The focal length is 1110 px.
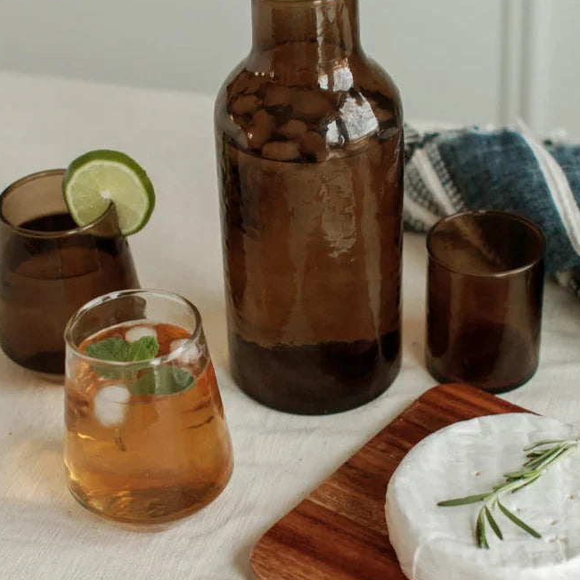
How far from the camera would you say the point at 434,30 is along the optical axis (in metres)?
2.28

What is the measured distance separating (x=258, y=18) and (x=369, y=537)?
37 cm

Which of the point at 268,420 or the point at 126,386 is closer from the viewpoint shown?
the point at 126,386

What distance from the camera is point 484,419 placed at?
80cm

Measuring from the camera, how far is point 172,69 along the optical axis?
2482mm

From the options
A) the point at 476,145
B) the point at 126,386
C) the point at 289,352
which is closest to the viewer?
the point at 126,386

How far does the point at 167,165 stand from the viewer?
127cm

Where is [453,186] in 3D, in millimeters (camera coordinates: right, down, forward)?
(162, -102, 1094)

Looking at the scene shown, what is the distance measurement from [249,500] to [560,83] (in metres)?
1.70

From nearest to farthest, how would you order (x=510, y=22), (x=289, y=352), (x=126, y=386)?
(x=126, y=386), (x=289, y=352), (x=510, y=22)

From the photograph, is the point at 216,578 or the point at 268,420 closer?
the point at 216,578

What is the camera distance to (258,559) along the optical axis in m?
0.74

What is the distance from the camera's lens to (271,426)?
904 mm

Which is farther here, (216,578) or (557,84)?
(557,84)

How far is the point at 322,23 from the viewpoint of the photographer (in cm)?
77

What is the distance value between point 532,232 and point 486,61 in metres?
1.46

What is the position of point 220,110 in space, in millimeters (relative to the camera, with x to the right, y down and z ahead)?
(-51, -133, 817)

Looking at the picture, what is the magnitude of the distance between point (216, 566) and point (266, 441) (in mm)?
141

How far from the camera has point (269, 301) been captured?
0.86 m

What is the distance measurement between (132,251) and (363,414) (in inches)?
13.5

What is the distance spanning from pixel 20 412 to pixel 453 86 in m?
1.63

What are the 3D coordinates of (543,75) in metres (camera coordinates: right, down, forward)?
(0.53, -0.45, 2.29)

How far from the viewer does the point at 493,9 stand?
7.27 ft
